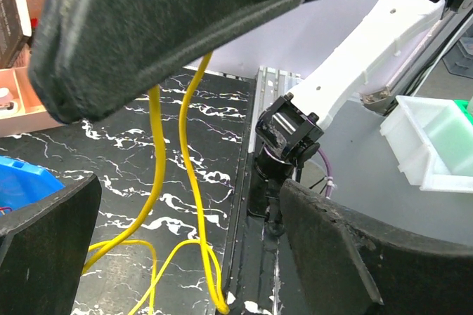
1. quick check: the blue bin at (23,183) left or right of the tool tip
left
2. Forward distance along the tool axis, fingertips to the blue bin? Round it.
13 centimeters
